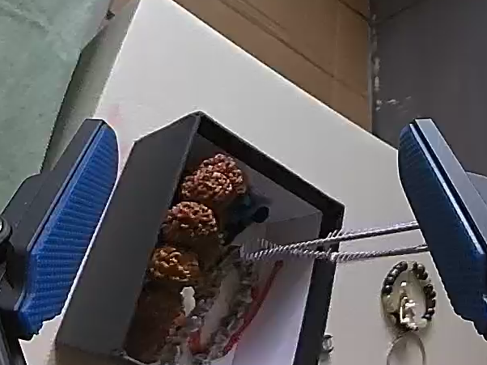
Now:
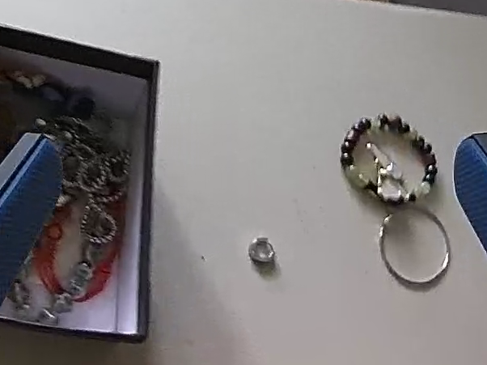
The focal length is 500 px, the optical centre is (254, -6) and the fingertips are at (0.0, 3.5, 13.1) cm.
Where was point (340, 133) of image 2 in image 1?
[386, 271]
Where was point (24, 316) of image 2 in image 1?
out of view
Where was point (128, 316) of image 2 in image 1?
out of view
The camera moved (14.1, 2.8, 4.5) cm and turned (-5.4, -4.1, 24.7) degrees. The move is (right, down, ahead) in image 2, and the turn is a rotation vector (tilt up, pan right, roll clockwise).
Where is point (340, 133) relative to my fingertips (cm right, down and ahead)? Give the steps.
In image 1: (386, 271)
Lens distortion: too large to triangulate
Estimated depth ≈ 28.5 cm
Right of the camera ≈ 5.1 cm
Down from the camera ≈ 8.2 cm
From the fingertips = (right, down, depth) − fingertips = (5.1, 8.2, 28.5) − (0.0, 3.5, 13.1) = (5.1, 4.7, 15.4) cm
Between the fingers? no
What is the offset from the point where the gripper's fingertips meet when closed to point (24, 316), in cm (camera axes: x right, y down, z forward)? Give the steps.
In image 1: out of view, so can't triangulate
Estimated depth ≈ 15.5 cm
Right of the camera ≈ -9.3 cm
Down from the camera ≈ 12.9 cm
From the fingertips = (right, down, depth) − fingertips = (-9.3, 12.9, 15.5) − (0.0, 3.5, 13.1) = (-9.3, 9.4, 2.4) cm
Between the fingers? no
